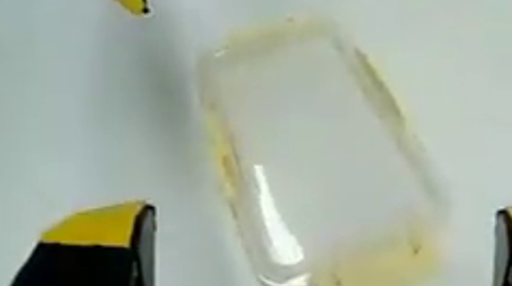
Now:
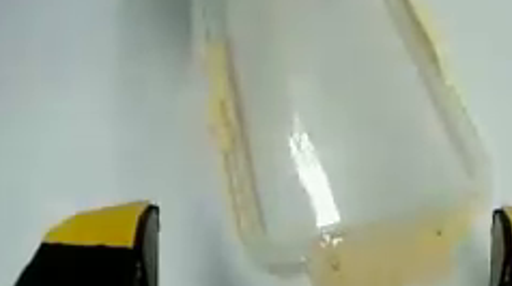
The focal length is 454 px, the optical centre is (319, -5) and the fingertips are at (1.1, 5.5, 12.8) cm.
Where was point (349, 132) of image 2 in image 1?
[331, 176]
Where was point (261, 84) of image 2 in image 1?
[251, 140]
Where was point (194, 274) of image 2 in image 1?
out of view
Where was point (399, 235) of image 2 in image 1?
[387, 253]
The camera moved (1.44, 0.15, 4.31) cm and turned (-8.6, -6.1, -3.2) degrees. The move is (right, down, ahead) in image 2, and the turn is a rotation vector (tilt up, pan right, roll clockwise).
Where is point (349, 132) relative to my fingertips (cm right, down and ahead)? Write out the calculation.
In image 1: (331, 176)
Lens distortion: too large to triangulate
Depth by eye ≈ 19.9 cm
Right of the camera ≈ 1.4 cm
Down from the camera ≈ 6.2 cm
From the fingertips = (right, down, depth) - fingertips = (1.4, 6.2, 19.9) - (1.1, 5.5, 12.8) = (0.3, 0.7, 7.1) cm
Between the fingers? no
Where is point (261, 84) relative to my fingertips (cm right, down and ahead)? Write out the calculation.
In image 1: (251, 140)
Lens distortion: small
Without the rotation = (251, 140) rotated by (8.6, 6.1, 3.2) degrees = (296, 64)
Disparity in x = 296 - 261 = 35 px
Pixels from centre = 296 - 319 = -23 px
Depth = (focal length × move right - pixels from centre × move ahead) / disparity = (454 × 1.44 - (-23) × 4.31) / 35 = (653.76 - (-99.13)) / 35 = 752.89 / 35 = 21.5 cm
Right of the camera = (x - centre x) × depth / focal length = (261 - 319) × 21.5 / 454 = -2.7 cm
Down from the camera = (y - centre y) × depth / focal length = (84 - (-5)) × 21.5 / 454 = 4.2 cm
From the fingertips = (right, down, depth) - fingertips = (-2.7, 4.2, 21.5) - (1.1, 5.5, 12.8) = (-3.8, -1.3, 8.7) cm
Between the fingers? no
